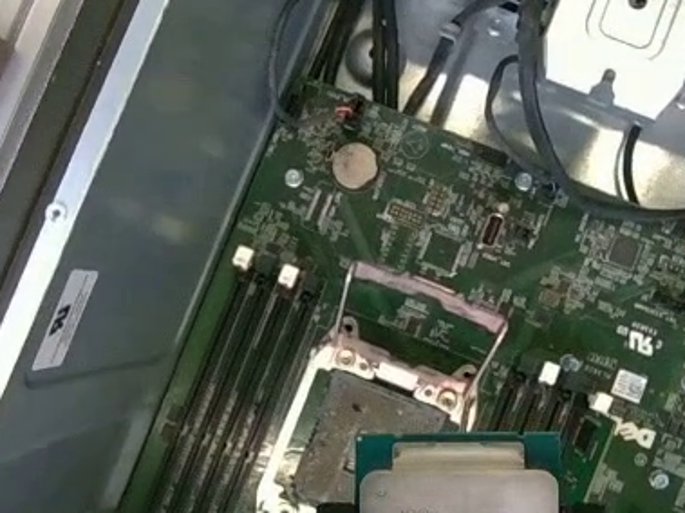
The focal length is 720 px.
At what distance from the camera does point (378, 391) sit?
12.04 inches

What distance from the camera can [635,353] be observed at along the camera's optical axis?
29.8 centimetres

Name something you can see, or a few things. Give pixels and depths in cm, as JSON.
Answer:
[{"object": "green motherboard", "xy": [640, 282], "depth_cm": 29.9}]

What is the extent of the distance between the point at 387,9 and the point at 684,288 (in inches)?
7.12

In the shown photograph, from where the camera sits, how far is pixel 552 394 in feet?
0.964

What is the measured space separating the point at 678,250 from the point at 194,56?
0.215m

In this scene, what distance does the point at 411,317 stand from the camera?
0.310 meters

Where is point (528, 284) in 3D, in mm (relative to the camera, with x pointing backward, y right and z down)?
(-305, 81, 12)

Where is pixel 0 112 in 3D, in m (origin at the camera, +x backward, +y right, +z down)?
(-0.363, -0.164, -0.069)

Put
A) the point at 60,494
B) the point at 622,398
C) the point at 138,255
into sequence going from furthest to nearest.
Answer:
1. the point at 622,398
2. the point at 60,494
3. the point at 138,255

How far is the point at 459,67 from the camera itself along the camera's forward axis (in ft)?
1.078

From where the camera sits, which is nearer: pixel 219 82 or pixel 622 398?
pixel 219 82

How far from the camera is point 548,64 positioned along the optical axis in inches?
8.98

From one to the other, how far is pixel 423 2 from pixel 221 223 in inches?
5.48

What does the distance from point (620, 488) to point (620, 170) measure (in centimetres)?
14.0

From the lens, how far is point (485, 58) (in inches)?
12.88

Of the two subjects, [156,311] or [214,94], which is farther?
[156,311]

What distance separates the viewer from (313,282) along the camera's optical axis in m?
0.298
